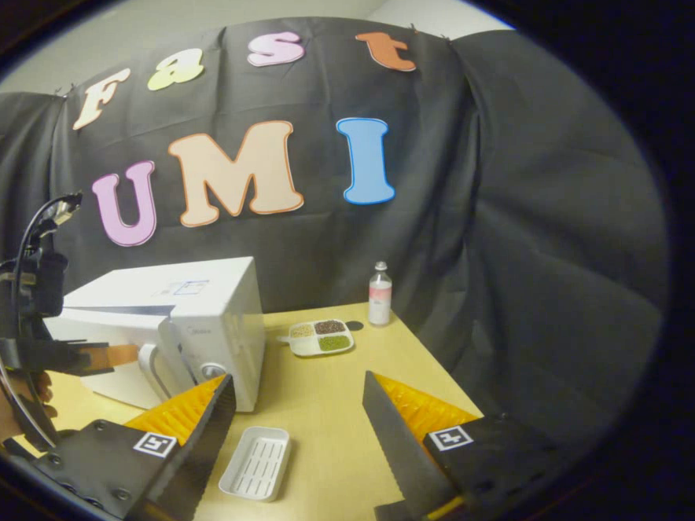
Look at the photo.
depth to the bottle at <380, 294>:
64.8 cm
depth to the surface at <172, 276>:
42.6 cm
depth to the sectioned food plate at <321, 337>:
60.6 cm
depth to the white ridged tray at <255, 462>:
23.2 cm
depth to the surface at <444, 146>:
71.2 cm
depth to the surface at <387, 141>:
68.4 cm
